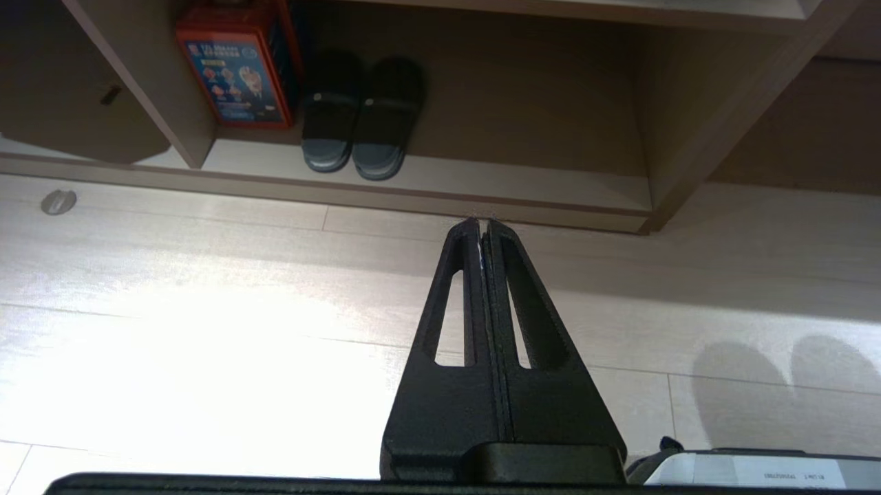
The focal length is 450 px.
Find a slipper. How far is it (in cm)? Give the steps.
Pixel: (393, 100)
Opposite edges: (361, 112), (413, 126)
Apparent span = sqrt((413 - 361)^2 + (126 - 112)^2) = 54 px
Real span ≈ 9.7 cm
Distance = focal length * real span / apparent span = 450 * 9.7 / 54 = 80.8 cm
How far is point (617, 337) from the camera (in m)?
0.73
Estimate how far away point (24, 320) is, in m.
0.72
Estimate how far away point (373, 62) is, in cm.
88.6
